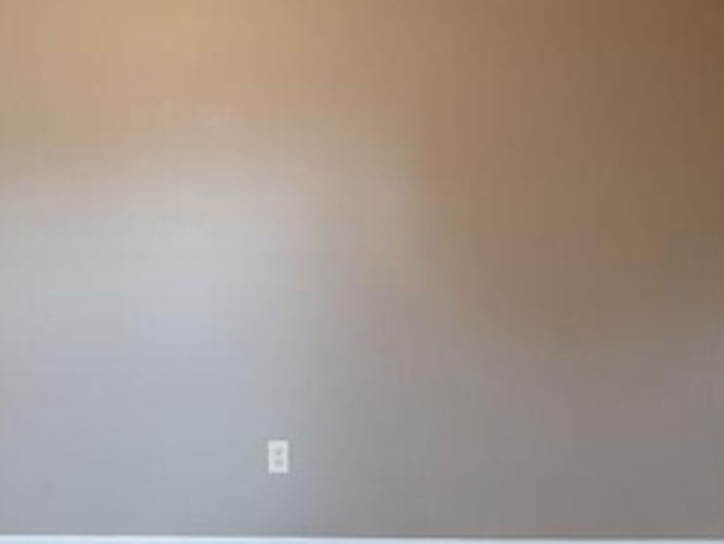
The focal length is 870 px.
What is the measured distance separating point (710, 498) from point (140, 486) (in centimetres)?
200

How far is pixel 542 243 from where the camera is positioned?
3228 millimetres

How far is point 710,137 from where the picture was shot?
3305 mm

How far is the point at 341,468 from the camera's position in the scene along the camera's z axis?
125 inches

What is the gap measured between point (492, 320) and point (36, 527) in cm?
177

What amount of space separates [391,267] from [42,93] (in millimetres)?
1372

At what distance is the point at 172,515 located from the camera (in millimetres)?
3091

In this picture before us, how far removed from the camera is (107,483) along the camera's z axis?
304 cm

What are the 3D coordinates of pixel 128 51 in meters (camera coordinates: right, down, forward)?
(-0.82, -0.77, 2.92)

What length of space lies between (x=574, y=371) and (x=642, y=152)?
0.80m

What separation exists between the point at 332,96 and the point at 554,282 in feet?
3.31

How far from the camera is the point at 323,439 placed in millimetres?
3147

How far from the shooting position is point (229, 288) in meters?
3.05

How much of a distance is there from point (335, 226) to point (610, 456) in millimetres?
1254

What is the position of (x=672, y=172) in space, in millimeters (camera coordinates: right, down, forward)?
(1041, -356, 3292)

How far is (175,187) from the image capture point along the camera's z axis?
9.81ft

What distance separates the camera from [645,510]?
3.37 metres

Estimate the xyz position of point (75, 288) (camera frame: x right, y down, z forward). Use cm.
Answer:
(-102, 6, 296)
